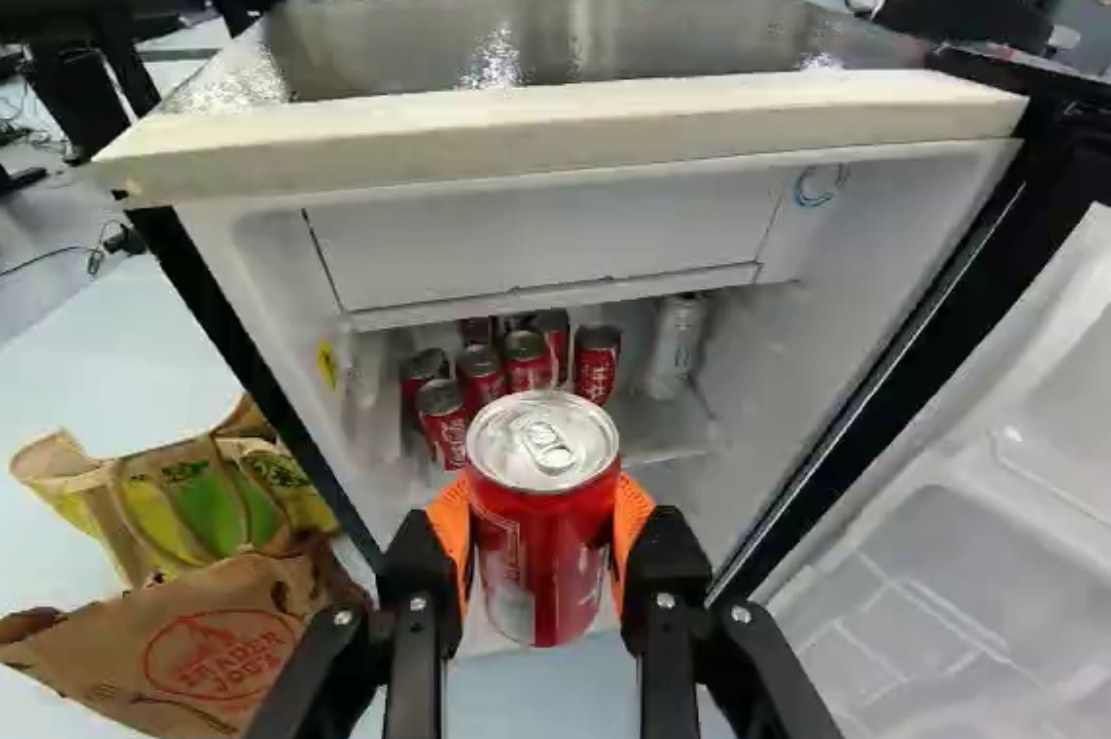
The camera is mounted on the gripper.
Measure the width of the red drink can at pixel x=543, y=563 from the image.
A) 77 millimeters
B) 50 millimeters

B) 50 millimeters

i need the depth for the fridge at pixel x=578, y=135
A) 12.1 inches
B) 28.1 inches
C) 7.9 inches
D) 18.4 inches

C) 7.9 inches

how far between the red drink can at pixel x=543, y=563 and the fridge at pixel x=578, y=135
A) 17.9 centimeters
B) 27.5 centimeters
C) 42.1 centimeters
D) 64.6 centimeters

A) 17.9 centimeters

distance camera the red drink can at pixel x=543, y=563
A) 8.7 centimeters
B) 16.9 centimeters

B) 16.9 centimeters

